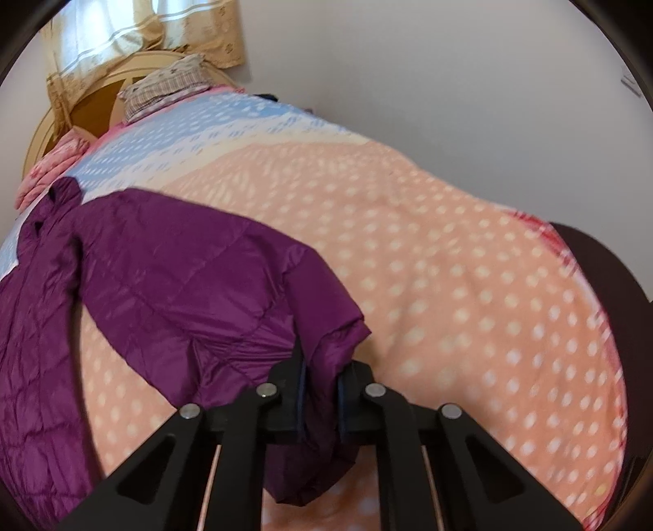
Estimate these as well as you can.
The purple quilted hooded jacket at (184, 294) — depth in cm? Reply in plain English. 15.6 cm or so.
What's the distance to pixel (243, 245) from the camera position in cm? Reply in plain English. Pixel (243, 245) sits about 17.2 cm away.
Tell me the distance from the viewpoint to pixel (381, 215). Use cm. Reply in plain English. The camera is 20.3 cm from pixel (381, 215).
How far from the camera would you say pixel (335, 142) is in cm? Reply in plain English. Looks like 36.0 cm.
